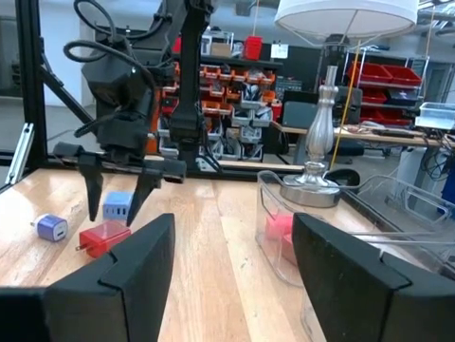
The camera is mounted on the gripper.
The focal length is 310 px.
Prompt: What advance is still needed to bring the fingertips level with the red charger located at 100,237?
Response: 254 mm

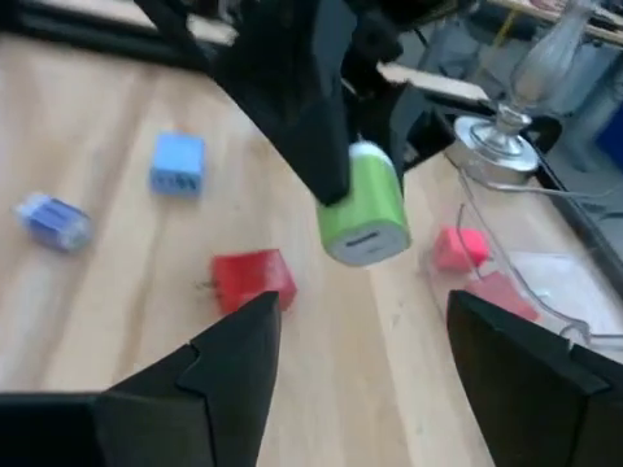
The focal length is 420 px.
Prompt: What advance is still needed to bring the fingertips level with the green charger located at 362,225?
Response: 34 mm

